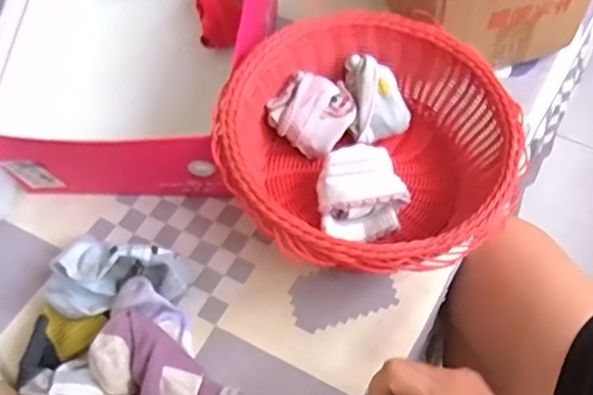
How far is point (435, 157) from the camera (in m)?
0.519
